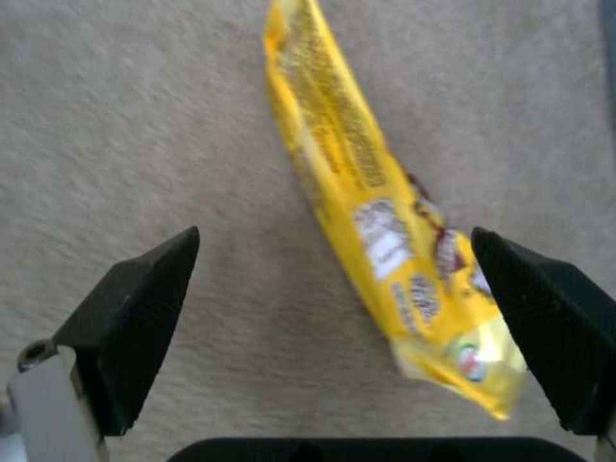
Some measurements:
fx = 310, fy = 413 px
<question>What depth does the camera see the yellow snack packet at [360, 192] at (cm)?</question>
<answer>I'd say 16.0 cm.</answer>
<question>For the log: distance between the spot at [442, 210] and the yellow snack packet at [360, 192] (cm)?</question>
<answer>It's about 7.4 cm.</answer>
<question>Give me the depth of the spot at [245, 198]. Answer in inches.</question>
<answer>About 6.4 in from the camera.</answer>
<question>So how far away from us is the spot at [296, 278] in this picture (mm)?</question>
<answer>The spot at [296, 278] sits about 164 mm away.</answer>
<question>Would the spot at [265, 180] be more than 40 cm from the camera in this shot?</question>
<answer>No</answer>
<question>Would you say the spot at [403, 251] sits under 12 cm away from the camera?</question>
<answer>No</answer>
